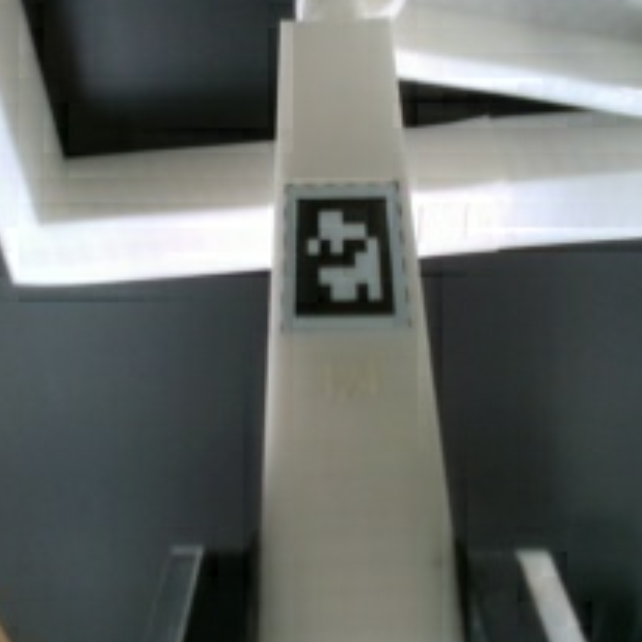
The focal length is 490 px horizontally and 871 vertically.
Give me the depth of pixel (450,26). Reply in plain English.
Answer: That's 208 millimeters.
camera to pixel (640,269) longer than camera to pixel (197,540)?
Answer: no
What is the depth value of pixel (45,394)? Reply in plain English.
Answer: Approximately 311 millimeters.
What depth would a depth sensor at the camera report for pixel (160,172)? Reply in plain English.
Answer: Maybe 232 millimeters.
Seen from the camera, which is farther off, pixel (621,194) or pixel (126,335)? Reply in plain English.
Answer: Pixel (126,335), it's more distant.
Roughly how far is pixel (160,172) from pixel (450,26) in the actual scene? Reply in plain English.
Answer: About 136 millimeters.
